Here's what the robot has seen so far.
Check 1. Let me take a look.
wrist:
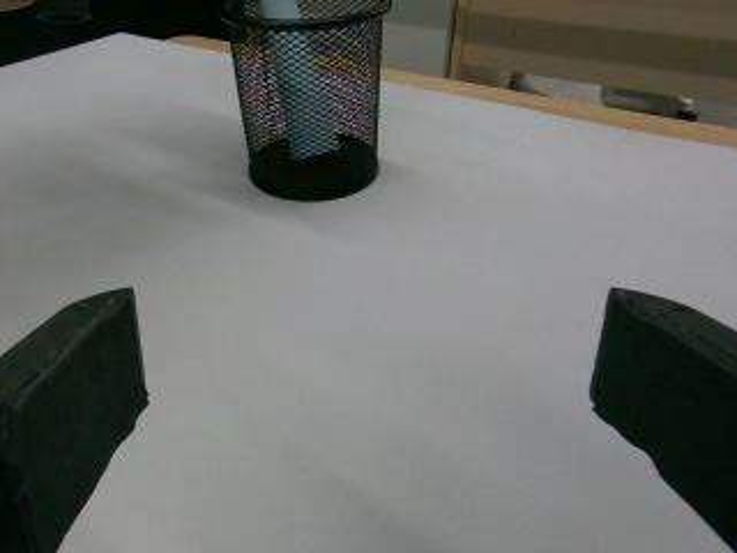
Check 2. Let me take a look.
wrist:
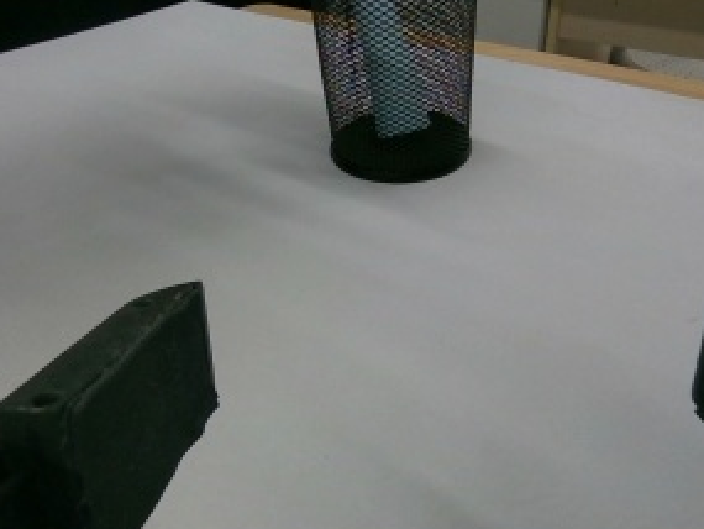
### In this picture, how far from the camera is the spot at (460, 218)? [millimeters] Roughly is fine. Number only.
260

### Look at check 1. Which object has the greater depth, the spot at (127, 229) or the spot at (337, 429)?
spot at (127, 229)

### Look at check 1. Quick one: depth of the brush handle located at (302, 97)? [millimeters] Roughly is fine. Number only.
254

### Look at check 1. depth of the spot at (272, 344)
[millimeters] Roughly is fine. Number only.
203

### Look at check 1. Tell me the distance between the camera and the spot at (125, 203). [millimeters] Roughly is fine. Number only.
286

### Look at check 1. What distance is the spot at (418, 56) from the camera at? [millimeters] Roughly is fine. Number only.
1488

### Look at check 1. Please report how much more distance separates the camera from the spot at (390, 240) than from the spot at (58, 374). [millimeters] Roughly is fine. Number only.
197

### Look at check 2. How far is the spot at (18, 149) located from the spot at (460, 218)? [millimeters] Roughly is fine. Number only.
284

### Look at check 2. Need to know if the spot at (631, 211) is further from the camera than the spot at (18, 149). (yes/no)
no

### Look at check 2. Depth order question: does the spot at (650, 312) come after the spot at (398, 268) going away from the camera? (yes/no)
no

